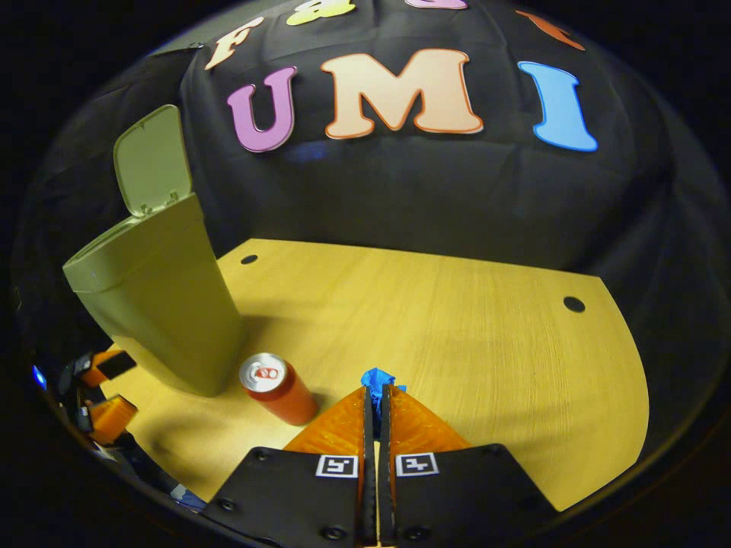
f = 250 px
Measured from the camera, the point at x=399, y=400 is 115 mm away.
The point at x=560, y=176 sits 378 mm from the camera.
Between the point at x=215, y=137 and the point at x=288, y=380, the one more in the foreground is the point at x=288, y=380.
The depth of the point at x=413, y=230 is 622 mm.
